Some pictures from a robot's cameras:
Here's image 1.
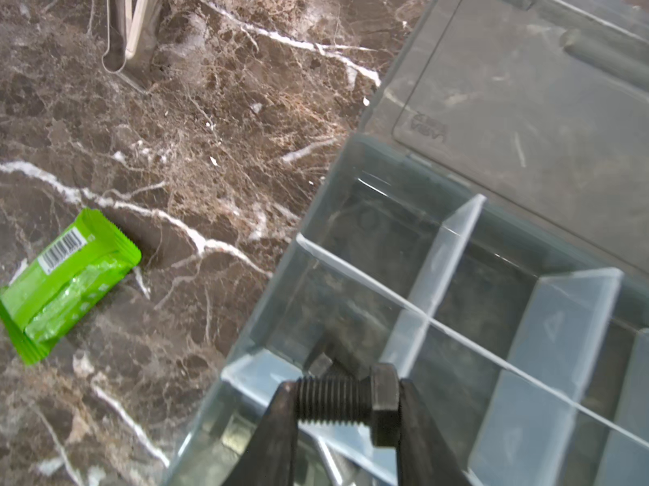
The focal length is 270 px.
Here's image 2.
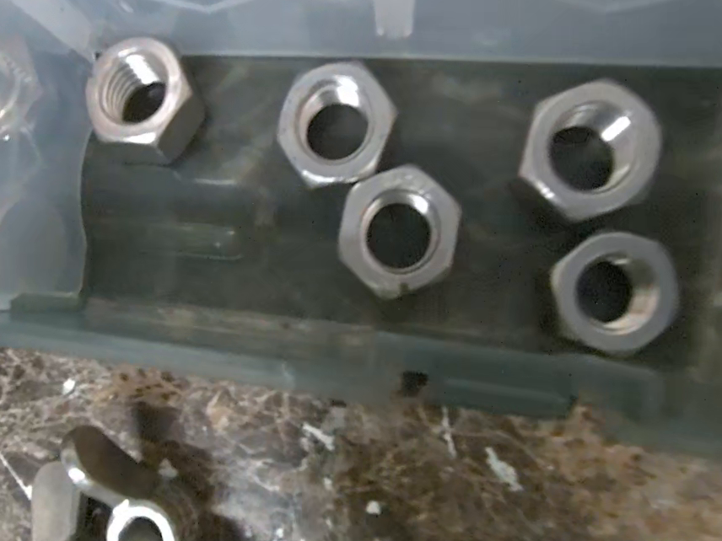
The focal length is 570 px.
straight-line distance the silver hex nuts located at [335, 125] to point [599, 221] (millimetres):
59
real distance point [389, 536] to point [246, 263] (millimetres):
69
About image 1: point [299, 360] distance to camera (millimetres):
179
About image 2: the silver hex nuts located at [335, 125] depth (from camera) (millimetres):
131
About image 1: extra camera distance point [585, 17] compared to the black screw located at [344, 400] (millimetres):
113
